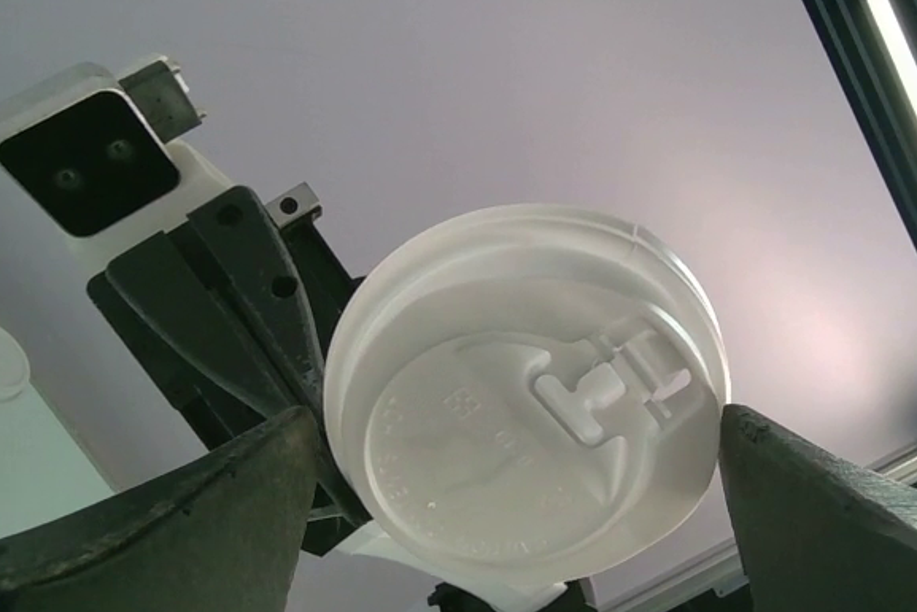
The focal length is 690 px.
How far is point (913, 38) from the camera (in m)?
2.505
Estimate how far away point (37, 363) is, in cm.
80.5
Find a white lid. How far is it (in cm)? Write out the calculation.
Position in the image: (526, 393)
Edges: (326, 394), (727, 394)
Apparent size = 727 − 326 = 401 px
Physical size ≈ 8.3 cm
Distance = focal length × physical size ÷ apparent size = 690 × 8.3 ÷ 401 = 14.3 cm
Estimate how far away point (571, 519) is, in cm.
15.0
